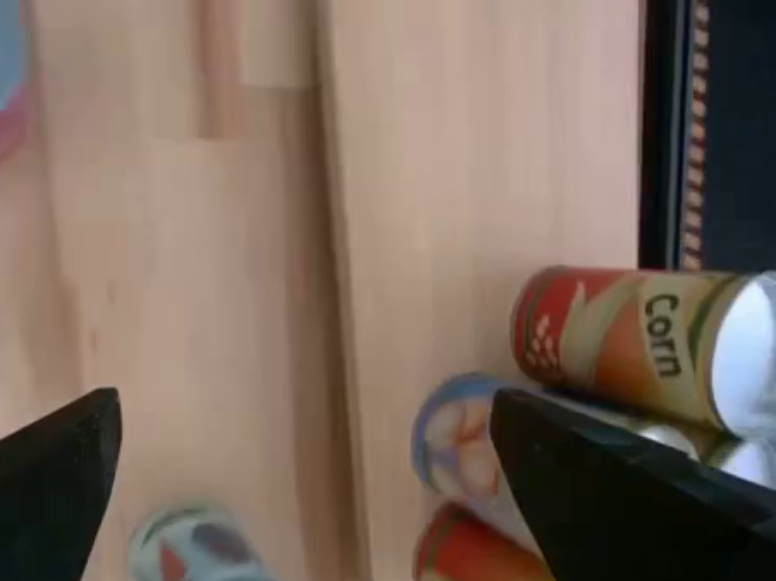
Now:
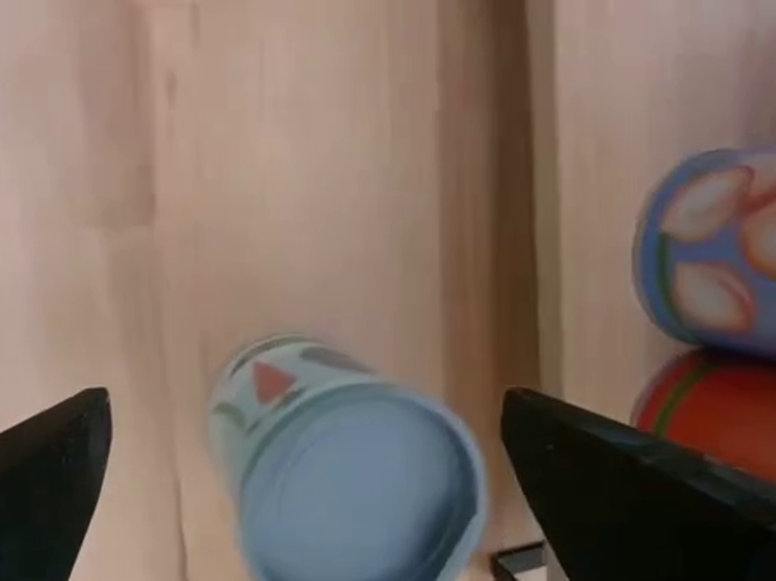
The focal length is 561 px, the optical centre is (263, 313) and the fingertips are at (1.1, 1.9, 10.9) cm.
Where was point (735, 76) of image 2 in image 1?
[471, 318]
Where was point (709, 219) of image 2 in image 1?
[445, 441]
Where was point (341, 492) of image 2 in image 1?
out of view
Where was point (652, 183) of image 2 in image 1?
[422, 399]
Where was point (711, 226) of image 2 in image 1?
[445, 446]
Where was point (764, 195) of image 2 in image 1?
[469, 434]
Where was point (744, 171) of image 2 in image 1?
[462, 410]
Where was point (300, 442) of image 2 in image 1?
out of view
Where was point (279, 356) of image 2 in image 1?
[178, 536]
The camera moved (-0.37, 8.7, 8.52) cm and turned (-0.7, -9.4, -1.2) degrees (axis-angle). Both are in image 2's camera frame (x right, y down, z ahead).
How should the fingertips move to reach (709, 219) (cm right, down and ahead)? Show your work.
Same point in image 1: (445, 441)
Lens distortion: small
With the camera's turn undone = (445, 441) rotated by (0.7, 9.4, 1.2) degrees = (550, 448)
Shift in y = 448 - 219 = 229 px
Pixels from centre = 448 - 313 = 135 px
Depth = (focal length * move down - pixels from centre * move ahead) / shift = (561 * 8.7 - 135 * 8.52) / 229 = (4880.7 - 1150.2) / 229 = 3730.5 / 229 = 16.3 cm
Right of the camera ≈ 13.2 cm
Down from the camera ≈ -2.8 cm
Offset = (right, down, depth) - fingertips = (13.2, -2.8, 16.3) - (1.1, 1.9, 10.9) = (12.1, -4.7, 5.4) cm
Between the fingers? no
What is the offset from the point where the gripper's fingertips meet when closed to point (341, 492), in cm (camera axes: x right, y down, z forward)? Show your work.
Same point in image 1: out of view, so can't triangulate
Depth by eye ≈ 13.5 cm
Right of the camera = (x - centre x) * depth / focal length = (341 - 263) * 13.5 / 561 = 1.9 cm
Down from the camera = (y - centre y) * depth / focal length = (492 - 313) * 13.5 / 561 = 4.3 cm
Offset = (right, down, depth) - fingertips = (1.9, 4.3, 13.5) - (1.1, 1.9, 10.9) = (0.8, 2.4, 2.6) cm
Between the fingers? no
